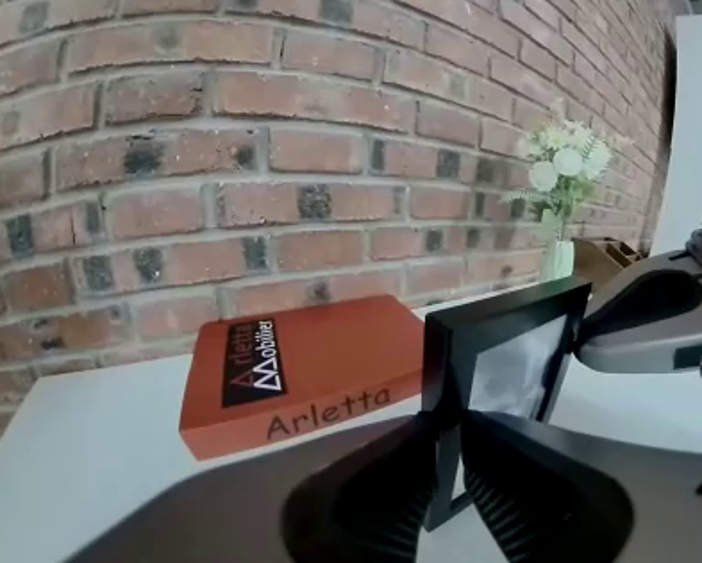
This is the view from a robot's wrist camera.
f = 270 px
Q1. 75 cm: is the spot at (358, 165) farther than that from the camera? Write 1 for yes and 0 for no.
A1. 0

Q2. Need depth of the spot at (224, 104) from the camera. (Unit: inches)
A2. Estimated at 10.3 in.

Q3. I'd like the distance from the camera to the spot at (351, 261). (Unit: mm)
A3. I'd estimate 369 mm.

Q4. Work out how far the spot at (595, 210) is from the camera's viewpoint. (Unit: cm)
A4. About 52.1 cm.

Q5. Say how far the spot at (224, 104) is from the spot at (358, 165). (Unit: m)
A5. 0.166 m or so.

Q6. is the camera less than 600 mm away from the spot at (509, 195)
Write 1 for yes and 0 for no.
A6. 1

